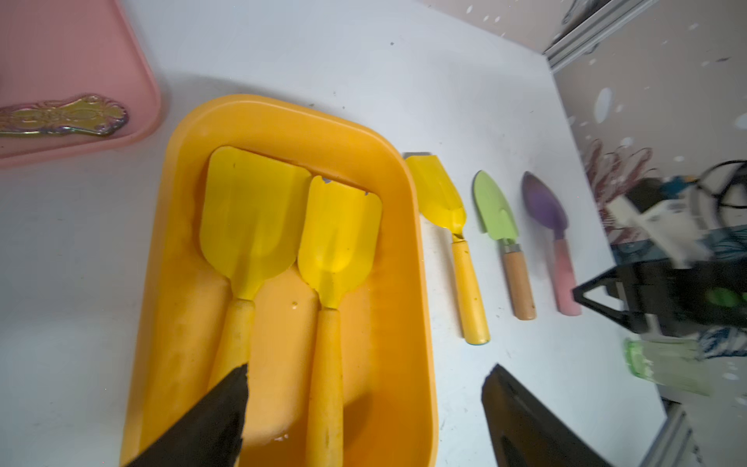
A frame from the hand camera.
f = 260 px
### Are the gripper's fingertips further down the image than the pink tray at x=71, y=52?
Yes.

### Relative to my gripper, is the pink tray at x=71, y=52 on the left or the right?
Left.

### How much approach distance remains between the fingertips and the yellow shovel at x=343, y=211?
About 14.3 cm.

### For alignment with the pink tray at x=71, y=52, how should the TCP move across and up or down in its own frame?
20.0 cm left; 10.7 cm up.

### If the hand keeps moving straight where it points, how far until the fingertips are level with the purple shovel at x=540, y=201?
About 30.8 cm.

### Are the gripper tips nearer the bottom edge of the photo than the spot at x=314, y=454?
No.

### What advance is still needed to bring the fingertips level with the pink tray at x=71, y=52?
About 14.4 cm.

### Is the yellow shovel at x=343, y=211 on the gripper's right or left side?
Left.

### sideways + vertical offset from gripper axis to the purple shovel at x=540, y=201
26.0 cm right; 5.8 cm down.

